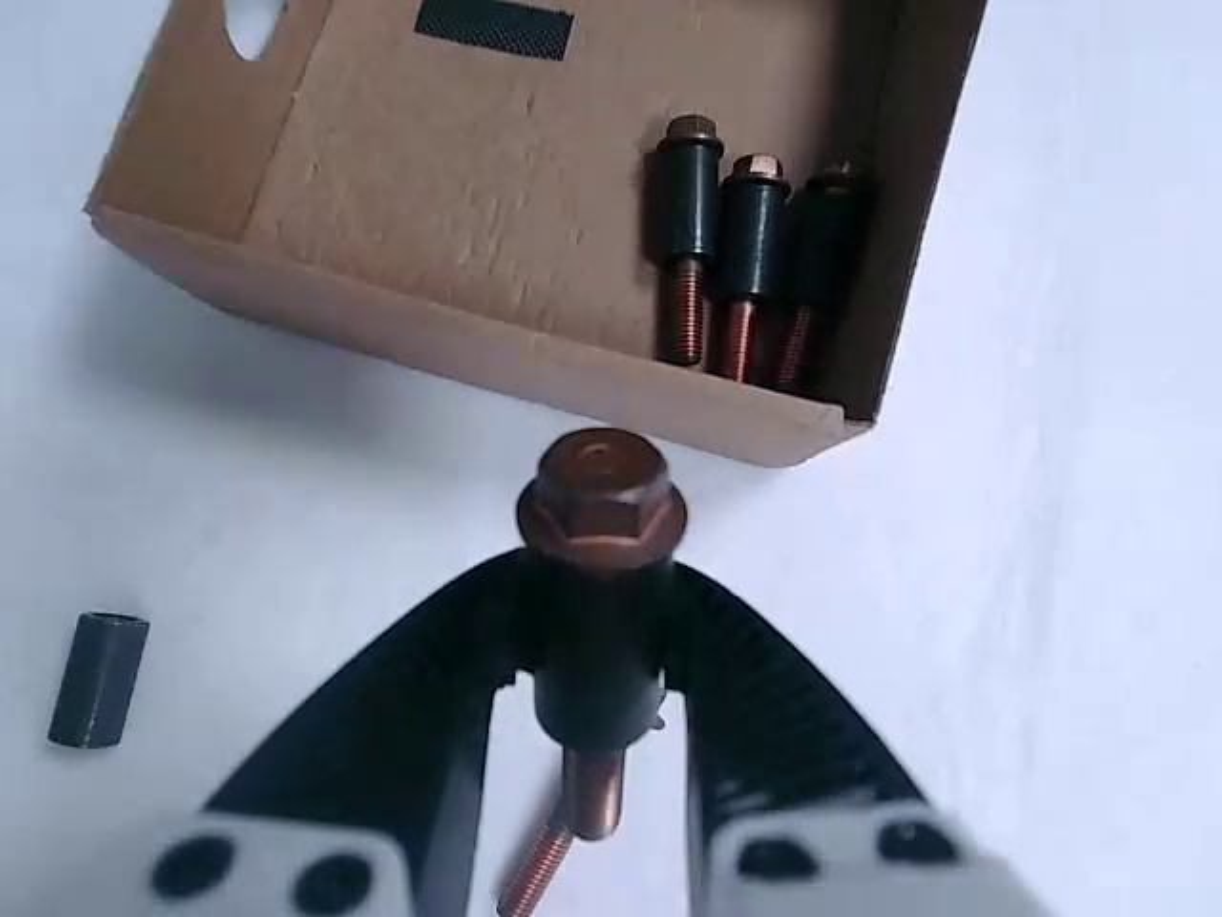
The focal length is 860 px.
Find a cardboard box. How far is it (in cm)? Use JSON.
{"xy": [478, 172], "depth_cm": 27.1}
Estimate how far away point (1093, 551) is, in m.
0.256
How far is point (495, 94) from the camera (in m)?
0.276
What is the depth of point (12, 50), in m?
0.278
